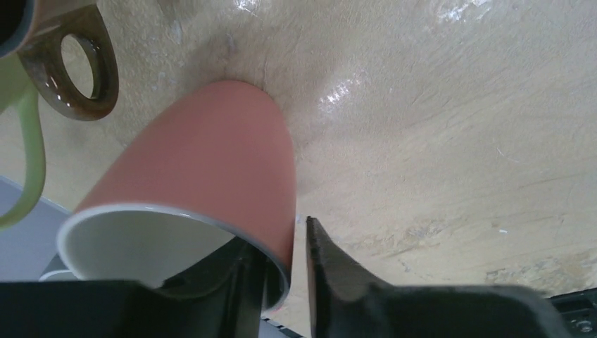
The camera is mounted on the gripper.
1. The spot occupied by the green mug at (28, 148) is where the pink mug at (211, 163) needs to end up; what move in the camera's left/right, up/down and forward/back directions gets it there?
112 mm to the left / 9 mm up / 54 mm forward
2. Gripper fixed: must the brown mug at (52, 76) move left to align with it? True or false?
false
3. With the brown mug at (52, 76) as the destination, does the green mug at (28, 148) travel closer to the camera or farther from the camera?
closer
